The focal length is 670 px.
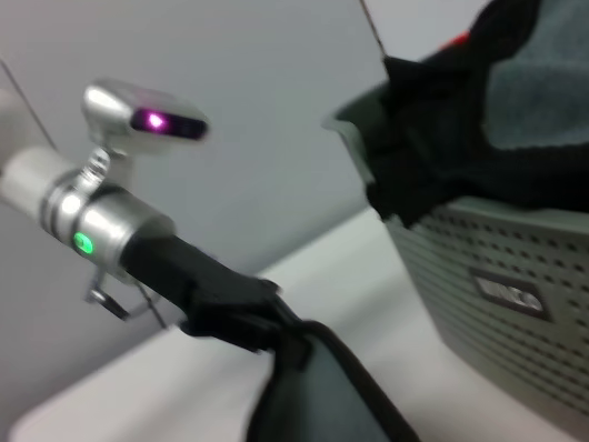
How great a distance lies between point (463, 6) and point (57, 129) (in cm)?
49.0

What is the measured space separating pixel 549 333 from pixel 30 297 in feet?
1.966

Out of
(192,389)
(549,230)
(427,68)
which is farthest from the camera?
(192,389)

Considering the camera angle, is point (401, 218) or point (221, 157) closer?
point (401, 218)

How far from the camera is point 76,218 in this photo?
471 mm

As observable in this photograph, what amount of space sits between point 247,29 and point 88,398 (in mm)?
443

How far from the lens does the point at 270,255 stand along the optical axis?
83.4 cm

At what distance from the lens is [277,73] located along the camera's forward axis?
0.795m

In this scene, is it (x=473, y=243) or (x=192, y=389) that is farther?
(x=192, y=389)

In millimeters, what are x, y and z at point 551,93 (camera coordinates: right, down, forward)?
(117, -58, 309)

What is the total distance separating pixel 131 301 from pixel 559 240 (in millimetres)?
605

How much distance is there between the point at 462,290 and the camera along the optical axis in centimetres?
38.9

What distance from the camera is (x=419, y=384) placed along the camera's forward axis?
482 millimetres

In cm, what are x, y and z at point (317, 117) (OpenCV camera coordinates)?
(2.8, -12.7, 81.9)

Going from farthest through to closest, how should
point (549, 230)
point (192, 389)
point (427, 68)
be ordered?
point (192, 389) > point (427, 68) > point (549, 230)

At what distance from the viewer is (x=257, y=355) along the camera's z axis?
631 millimetres

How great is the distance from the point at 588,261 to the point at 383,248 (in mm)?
448

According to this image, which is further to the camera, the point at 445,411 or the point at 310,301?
the point at 310,301

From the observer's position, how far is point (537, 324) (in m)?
0.332

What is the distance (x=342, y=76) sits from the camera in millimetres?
820

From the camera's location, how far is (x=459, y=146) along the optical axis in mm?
326

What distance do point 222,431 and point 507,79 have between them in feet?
1.176

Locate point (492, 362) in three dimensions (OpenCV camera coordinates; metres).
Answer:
(0.120, 0.086, 0.412)
